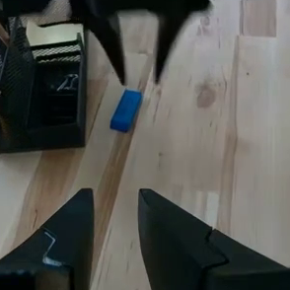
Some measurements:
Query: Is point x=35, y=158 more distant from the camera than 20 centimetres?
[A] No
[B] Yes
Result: B
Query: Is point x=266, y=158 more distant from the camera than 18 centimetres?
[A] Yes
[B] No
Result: A
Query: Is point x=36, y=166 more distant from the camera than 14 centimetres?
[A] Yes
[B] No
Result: A
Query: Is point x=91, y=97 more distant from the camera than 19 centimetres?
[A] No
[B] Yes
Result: B
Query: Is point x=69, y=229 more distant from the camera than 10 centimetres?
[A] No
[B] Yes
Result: A
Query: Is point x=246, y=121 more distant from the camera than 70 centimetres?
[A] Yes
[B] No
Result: B
